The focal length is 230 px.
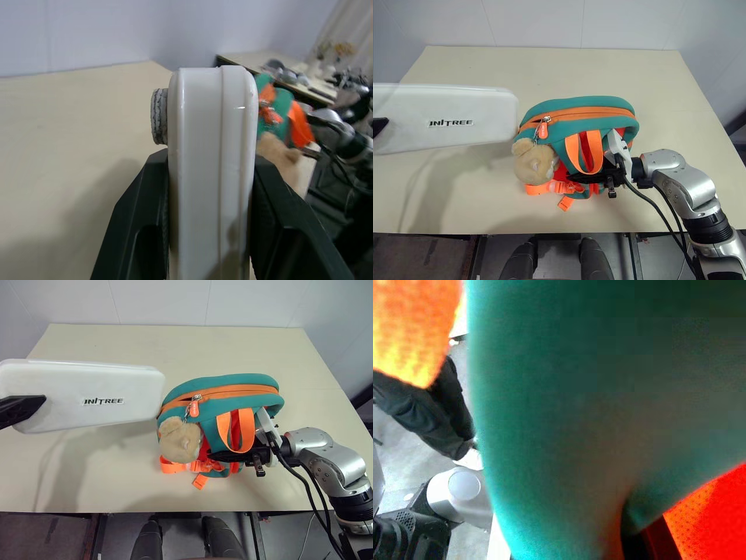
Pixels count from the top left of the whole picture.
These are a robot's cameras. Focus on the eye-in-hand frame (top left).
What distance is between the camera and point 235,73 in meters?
0.073

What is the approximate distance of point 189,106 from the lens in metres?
0.070

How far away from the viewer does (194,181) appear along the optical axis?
0.069m

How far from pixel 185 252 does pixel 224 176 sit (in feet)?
0.087

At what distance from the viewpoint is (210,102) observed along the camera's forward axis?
70 mm

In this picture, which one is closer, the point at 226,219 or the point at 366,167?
the point at 226,219

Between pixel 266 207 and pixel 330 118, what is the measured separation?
16.80 inches

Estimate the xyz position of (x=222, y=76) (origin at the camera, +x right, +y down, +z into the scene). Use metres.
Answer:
(0.011, -0.021, 0.073)

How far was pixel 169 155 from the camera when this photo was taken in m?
0.073

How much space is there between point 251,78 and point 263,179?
32 mm

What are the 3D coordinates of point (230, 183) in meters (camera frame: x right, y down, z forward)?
(0.013, 0.013, 0.069)

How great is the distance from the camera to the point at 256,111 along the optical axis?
0.236 ft

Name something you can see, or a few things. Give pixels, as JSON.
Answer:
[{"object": "cluttered desk", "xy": [303, 73]}]

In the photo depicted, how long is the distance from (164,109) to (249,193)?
3.9cm

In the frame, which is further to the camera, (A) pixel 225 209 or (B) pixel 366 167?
(B) pixel 366 167

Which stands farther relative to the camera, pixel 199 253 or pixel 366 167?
pixel 366 167

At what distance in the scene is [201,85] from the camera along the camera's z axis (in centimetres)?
7.2

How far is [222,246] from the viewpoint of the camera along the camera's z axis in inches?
2.75
